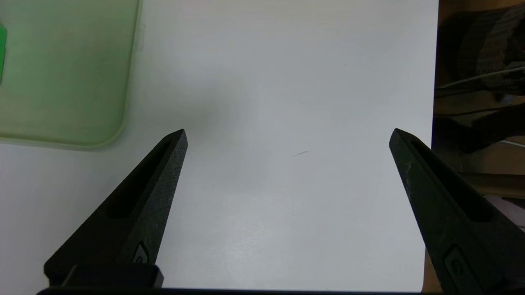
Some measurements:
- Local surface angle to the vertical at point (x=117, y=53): 89°
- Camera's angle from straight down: 16°
